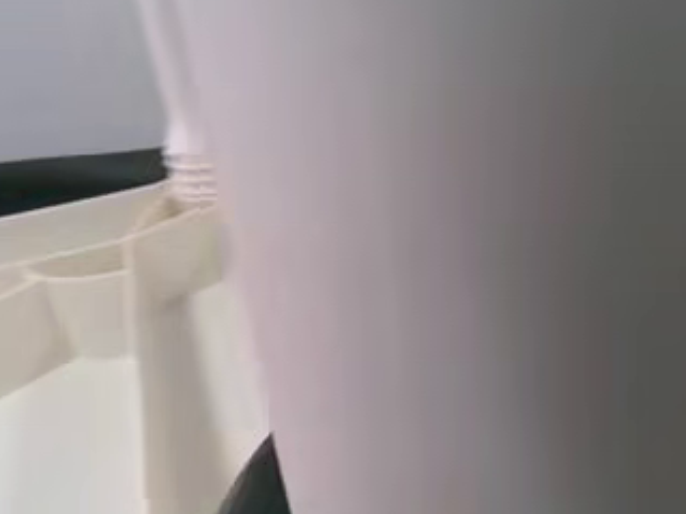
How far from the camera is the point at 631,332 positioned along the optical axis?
0.158 feet

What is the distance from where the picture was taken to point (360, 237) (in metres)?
0.051

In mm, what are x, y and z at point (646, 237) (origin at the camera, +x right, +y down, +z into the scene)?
(17, -1, 46)

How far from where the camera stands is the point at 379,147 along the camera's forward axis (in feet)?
0.158

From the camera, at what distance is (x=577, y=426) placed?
0.051 metres

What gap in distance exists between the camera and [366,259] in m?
0.051

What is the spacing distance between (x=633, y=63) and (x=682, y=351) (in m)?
0.017

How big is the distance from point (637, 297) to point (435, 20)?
19mm

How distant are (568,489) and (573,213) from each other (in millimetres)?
18

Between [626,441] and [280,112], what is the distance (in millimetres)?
28

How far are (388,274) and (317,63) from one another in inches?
0.49

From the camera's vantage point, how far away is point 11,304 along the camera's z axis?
1.177 feet

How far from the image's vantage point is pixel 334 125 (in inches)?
1.93

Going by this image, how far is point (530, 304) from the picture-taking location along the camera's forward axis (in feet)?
0.160

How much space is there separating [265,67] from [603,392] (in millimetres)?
27

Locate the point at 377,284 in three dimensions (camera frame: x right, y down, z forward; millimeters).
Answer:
(2, 2, 52)

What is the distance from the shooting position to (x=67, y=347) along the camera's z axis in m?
0.369

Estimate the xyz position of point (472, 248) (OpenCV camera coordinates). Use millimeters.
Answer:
(7, 0, 48)
